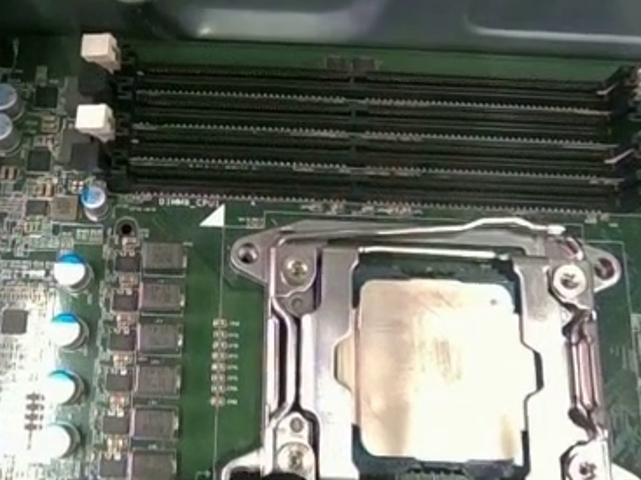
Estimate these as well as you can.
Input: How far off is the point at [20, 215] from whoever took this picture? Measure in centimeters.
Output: 17.5
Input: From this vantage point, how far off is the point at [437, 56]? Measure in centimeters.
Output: 20.3
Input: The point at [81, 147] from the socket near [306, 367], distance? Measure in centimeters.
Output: 7.7
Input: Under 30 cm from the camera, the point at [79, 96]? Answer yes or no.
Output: Yes
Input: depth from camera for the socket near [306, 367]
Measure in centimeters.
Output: 17.1
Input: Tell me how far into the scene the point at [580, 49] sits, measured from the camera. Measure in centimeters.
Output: 20.8
